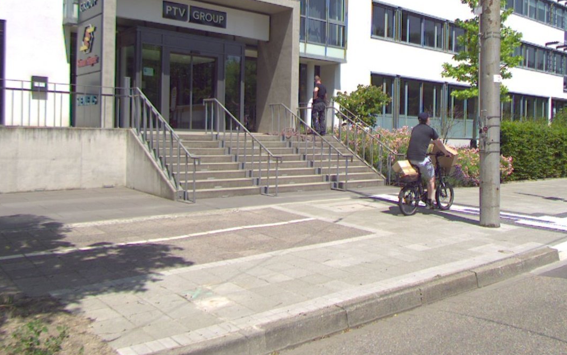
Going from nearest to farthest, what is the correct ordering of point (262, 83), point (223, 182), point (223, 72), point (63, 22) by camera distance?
point (223, 182), point (63, 22), point (223, 72), point (262, 83)

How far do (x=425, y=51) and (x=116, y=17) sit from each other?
51.1 ft

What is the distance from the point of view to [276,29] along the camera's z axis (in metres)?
17.7

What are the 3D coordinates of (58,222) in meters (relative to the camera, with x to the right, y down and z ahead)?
(-3.23, 0.61, 7.85)

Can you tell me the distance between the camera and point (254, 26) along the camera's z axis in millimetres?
17494

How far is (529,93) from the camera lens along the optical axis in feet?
106

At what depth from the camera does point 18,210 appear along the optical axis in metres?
8.79

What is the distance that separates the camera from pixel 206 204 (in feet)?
32.2

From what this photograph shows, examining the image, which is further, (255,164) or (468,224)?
(255,164)

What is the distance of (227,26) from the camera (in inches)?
664

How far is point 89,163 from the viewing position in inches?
466

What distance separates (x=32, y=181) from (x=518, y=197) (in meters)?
10.5

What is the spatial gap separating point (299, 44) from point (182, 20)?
3.86 meters

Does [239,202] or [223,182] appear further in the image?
[223,182]

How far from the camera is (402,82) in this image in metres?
29.8

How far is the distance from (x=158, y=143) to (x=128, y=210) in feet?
8.64

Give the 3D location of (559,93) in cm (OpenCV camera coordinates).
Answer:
(1858, -543, 3471)

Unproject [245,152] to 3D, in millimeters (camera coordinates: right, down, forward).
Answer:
(-929, -601, 12931)

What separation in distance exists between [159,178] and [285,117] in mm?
7273

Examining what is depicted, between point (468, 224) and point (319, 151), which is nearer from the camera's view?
point (468, 224)

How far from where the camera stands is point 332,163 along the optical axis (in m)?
14.3

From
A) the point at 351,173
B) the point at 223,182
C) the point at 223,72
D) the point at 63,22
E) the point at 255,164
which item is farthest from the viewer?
the point at 223,72

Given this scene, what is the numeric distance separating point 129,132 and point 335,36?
12.0 m
